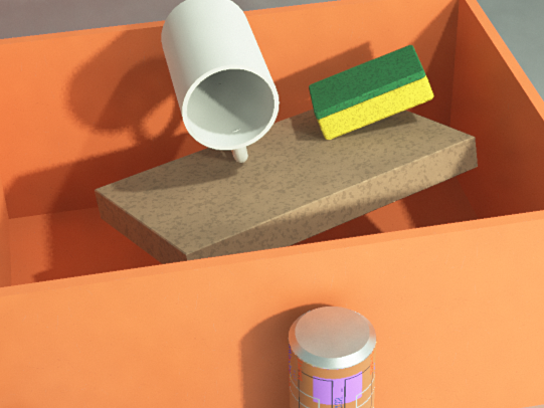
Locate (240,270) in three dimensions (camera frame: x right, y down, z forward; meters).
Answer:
(-0.019, 0.040, 0.762)

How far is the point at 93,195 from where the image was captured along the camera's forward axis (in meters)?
1.07

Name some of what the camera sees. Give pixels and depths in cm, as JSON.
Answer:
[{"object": "sponge", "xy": [369, 91], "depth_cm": 93.8}, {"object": "mug", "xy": [226, 93], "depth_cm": 95.2}, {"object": "box", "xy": [282, 186], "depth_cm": 89.2}]

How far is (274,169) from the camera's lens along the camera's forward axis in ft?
3.02

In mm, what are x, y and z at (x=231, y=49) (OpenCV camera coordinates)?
(-28, -107, 876)

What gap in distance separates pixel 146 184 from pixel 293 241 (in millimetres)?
134

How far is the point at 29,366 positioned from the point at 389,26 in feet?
1.39

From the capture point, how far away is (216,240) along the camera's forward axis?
0.83 metres

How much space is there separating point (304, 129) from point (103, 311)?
0.930 ft

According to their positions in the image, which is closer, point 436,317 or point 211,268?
point 211,268

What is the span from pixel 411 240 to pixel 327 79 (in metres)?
0.25

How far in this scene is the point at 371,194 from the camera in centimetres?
88.6

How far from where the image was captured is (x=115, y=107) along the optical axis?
1020 millimetres

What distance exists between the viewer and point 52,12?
1.35m

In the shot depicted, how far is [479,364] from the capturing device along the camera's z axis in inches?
33.57

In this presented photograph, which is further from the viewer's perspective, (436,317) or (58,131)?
(58,131)

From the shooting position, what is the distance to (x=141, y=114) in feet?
3.37
